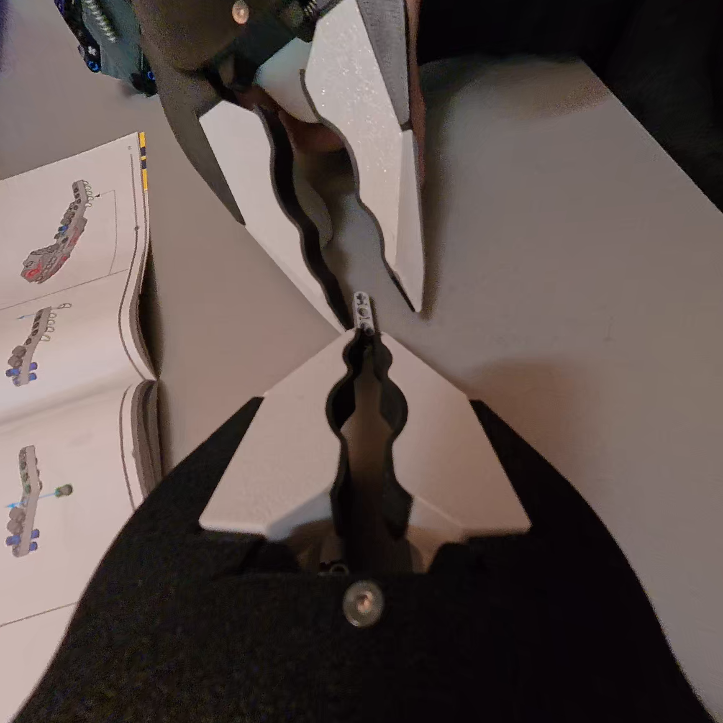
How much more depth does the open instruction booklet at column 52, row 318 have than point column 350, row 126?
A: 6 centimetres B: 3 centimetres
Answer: A
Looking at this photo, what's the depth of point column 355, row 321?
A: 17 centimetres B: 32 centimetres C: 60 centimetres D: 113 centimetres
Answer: A
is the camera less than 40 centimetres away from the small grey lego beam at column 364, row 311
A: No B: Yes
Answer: B
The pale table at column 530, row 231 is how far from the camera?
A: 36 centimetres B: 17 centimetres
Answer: B
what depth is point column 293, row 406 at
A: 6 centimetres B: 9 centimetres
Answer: B
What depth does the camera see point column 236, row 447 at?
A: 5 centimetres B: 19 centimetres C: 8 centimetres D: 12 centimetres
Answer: C
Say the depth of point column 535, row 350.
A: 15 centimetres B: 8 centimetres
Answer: A
